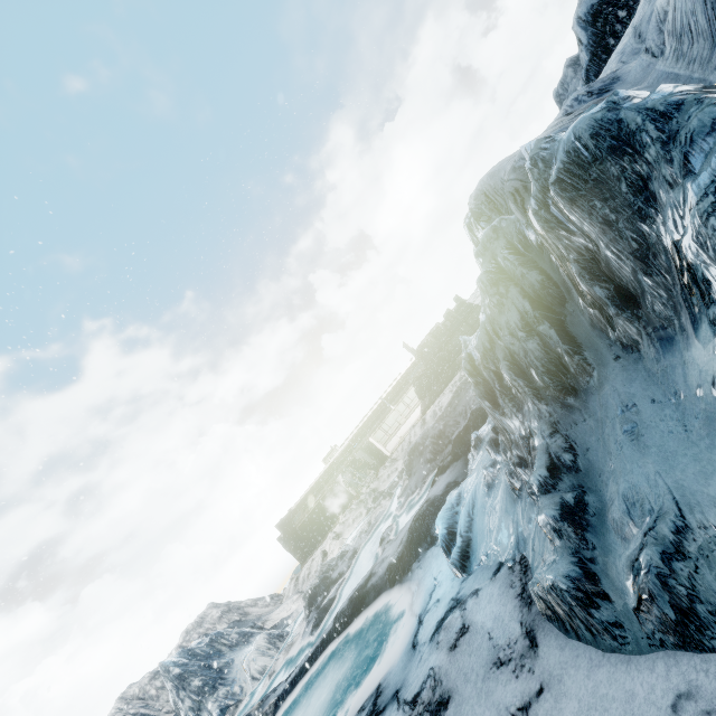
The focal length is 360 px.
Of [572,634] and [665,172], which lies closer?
[665,172]

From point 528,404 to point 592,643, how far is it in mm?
2940

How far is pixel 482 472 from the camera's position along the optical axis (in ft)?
28.6

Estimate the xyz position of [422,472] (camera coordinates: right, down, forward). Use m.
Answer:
(3.64, 6.48, 20.23)

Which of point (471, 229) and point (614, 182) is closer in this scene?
point (614, 182)

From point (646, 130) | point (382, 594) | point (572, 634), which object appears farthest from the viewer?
point (382, 594)

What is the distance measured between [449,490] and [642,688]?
926 centimetres

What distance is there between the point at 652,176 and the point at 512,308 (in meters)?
2.62

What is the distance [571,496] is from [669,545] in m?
1.11

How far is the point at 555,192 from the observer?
4.10m

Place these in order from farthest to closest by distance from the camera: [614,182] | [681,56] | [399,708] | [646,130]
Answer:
1. [399,708]
2. [681,56]
3. [614,182]
4. [646,130]

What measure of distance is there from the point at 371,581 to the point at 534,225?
13880 millimetres

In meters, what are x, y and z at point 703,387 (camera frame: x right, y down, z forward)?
(3.20, 0.28, 3.32)

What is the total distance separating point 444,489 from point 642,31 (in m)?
12.9

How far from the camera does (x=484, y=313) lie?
6.47 meters

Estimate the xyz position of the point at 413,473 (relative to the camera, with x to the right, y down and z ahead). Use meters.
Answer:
(3.33, 6.96, 21.52)

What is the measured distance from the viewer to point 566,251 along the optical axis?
450 centimetres

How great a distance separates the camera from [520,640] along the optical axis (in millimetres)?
5105

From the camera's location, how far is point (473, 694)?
519 cm

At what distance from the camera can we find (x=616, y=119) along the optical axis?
3.41m

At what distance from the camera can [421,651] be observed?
718 cm

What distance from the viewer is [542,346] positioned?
17.1 feet

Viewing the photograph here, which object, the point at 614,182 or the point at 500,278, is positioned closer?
the point at 614,182
